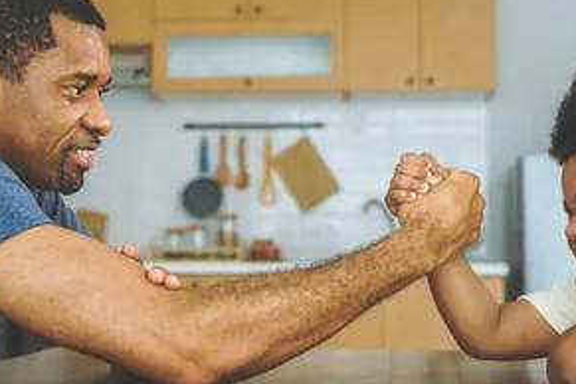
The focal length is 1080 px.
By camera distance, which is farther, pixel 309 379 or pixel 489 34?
pixel 489 34

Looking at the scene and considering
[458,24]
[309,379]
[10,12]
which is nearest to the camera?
[309,379]

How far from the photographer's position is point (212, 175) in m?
4.78

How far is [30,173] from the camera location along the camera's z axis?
1.57m

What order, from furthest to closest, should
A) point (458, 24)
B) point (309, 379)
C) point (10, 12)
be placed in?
point (458, 24), point (10, 12), point (309, 379)

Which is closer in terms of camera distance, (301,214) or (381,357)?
(381,357)

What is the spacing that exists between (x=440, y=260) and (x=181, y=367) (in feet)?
1.16

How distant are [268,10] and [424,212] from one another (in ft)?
10.9

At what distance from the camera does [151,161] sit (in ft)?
15.9

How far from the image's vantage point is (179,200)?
15.8 feet

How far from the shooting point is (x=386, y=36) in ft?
14.7

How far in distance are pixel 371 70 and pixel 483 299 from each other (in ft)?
9.80

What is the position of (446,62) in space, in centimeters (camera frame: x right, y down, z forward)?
(65, -53, 444)

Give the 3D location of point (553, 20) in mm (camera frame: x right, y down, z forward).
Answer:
(1178, -760, 4776)

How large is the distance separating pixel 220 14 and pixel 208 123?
52 centimetres

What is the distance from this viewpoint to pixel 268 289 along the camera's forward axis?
113 centimetres

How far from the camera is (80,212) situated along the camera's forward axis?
480cm

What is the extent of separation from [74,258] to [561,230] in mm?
3283

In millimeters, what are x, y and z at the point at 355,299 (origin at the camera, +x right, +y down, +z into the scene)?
(71, 114, 1155)

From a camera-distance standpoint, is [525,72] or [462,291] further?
[525,72]

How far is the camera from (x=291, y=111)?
4.78 m

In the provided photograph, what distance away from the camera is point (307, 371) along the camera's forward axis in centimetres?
129

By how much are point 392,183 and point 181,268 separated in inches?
108
